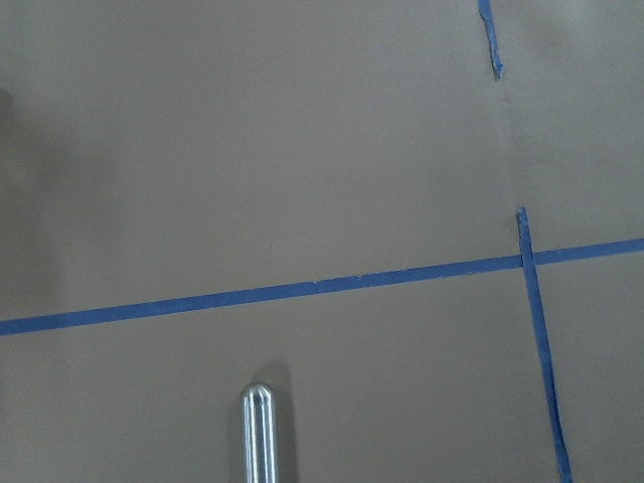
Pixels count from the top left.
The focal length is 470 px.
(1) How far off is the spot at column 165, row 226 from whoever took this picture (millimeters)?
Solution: The depth is 338 mm.
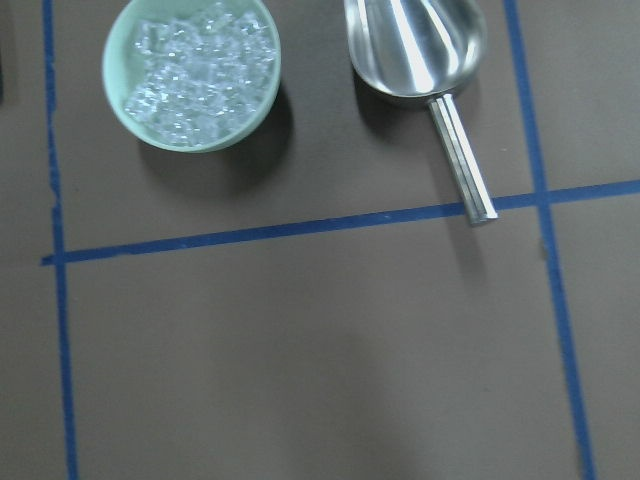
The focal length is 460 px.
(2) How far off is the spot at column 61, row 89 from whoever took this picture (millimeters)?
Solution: The depth is 412 mm.
